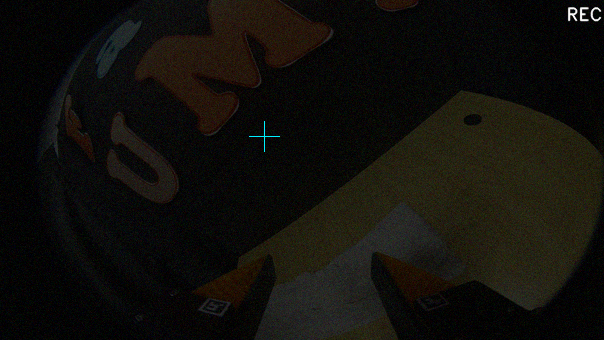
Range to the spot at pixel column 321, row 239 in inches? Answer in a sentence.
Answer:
Its depth is about 17.8 inches.
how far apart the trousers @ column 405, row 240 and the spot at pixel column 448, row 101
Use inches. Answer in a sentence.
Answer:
They're about 20.2 inches apart.
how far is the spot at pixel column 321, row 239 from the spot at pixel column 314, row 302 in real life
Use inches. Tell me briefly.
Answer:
About 8.1 inches apart.
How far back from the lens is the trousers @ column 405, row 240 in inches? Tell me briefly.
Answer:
About 10.1 inches from the camera.
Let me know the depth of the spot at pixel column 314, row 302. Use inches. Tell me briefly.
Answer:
10.2 inches or so.
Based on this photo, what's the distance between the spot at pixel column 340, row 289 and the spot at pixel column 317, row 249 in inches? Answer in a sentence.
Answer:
It's about 6.9 inches.
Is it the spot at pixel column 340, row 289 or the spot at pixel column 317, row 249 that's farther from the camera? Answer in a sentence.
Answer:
The spot at pixel column 317, row 249 is the more distant one.
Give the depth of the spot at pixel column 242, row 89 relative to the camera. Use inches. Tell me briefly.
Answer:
About 13.1 inches.
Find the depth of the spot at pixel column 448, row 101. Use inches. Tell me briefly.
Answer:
Roughly 17.1 inches from the viewpoint.
